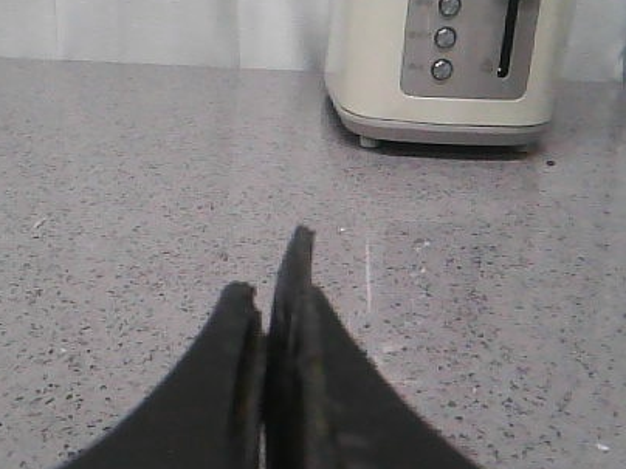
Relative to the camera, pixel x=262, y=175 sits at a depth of 473mm.
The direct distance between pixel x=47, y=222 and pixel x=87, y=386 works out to 149mm.
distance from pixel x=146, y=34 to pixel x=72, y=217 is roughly 391mm
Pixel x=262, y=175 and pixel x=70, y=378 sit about 223mm from each other.
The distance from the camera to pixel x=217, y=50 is 753mm.
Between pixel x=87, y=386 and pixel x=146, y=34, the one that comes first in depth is pixel x=87, y=386.
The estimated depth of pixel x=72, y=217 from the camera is 403mm.
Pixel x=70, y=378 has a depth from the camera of 276mm.
